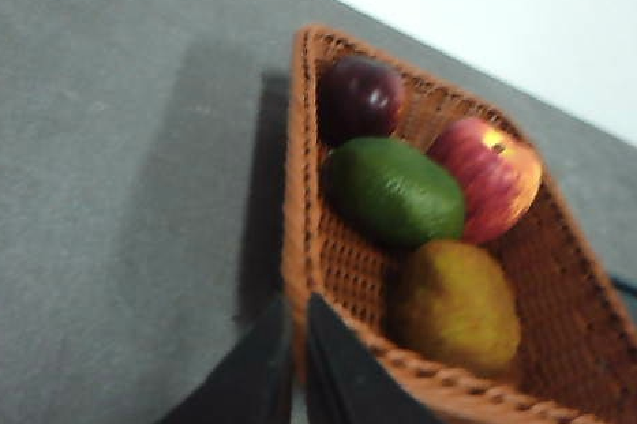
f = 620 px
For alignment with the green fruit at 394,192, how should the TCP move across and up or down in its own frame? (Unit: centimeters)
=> Right 4.9 cm, down 5.7 cm.
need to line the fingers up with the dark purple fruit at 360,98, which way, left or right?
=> Right.
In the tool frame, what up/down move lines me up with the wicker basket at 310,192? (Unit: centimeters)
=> Down 3.5 cm.
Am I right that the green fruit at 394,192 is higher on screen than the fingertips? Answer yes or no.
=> Yes.
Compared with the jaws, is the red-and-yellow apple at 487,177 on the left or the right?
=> Right.
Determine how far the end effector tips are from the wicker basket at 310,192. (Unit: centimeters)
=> About 14.9 cm.
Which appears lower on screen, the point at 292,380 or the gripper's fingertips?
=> The point at 292,380.
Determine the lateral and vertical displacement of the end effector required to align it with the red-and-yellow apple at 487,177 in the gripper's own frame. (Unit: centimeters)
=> Right 10.8 cm, down 6.1 cm.
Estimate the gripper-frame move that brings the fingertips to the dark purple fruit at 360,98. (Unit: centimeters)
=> Right 3.7 cm, down 2.5 cm, forward 27.3 cm.
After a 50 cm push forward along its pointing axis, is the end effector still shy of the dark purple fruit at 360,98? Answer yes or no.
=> No.
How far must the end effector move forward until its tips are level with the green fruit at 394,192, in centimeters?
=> About 19.6 cm.
